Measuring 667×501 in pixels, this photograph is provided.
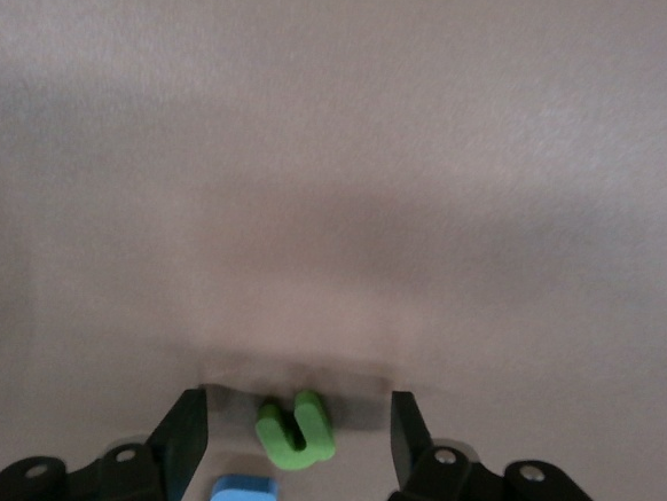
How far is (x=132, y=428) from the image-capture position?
15.6 cm

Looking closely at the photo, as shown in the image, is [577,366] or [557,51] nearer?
[557,51]

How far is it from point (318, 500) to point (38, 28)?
18.2 centimetres

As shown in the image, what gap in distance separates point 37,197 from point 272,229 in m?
0.07

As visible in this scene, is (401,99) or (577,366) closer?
(401,99)

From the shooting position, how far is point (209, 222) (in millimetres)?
141

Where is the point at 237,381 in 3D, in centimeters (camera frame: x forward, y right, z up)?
(15.4, -3.3, -4.6)

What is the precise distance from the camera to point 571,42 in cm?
13.4

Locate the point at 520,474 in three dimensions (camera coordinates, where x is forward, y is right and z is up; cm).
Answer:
(10.3, 4.4, -5.3)

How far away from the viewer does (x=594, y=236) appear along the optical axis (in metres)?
0.15

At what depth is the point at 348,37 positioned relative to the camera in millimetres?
131

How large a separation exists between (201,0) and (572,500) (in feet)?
0.52

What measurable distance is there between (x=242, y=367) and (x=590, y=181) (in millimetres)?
131

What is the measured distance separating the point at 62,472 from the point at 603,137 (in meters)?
0.18

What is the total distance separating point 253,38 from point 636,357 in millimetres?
168

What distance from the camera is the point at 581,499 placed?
0.10m

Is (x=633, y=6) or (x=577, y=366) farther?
(x=577, y=366)

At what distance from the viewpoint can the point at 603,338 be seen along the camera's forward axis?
0.16 m

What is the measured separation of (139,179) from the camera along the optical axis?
0.14 metres

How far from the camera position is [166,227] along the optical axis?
14.0 cm

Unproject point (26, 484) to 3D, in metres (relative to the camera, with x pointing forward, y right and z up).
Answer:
(0.097, -0.069, -0.052)
